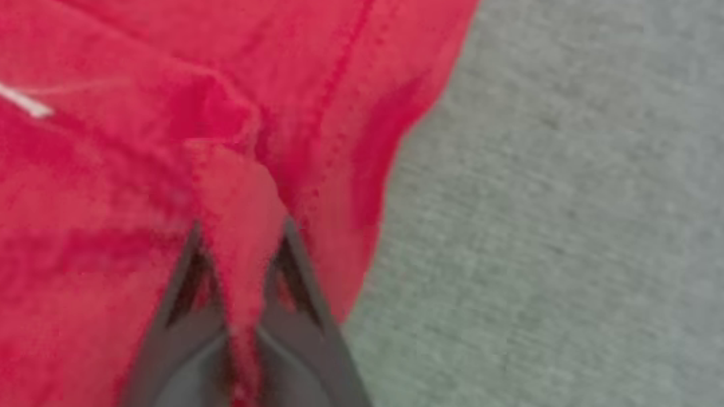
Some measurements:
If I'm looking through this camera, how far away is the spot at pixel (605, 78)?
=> Estimated at 126 mm.
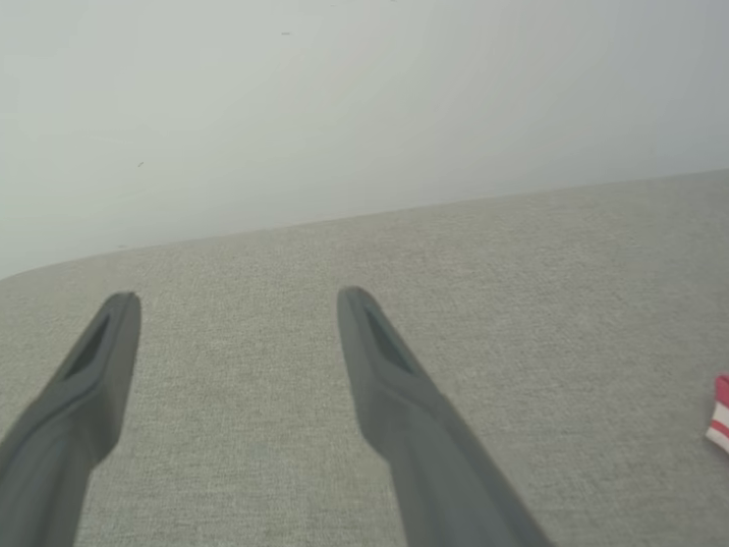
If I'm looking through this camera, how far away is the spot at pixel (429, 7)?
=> Estimated at 557 mm.
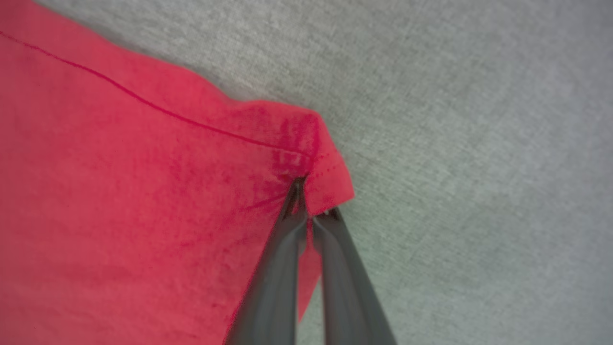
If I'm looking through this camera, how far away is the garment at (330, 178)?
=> Estimated at 87 mm.
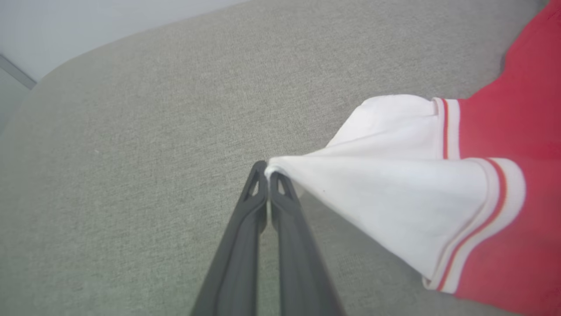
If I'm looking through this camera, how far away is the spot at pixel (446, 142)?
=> Estimated at 142 mm.
